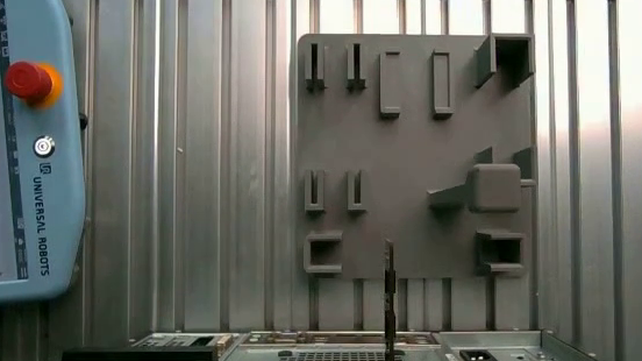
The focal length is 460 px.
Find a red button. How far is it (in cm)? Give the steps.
Pixel: (27, 79)
Endpoints: (22, 98), (36, 64)
Apparent span = sqrt((36 - 22)**2 + (98 - 64)**2) = 37 px
Real span ~ 2.8 cm
Distance from the camera = focal length * real span / apparent span = 460 * 2.8 / 37 = 34.8 cm
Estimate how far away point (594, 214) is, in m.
0.419
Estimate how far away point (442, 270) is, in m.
0.408
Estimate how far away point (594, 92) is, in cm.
42.2
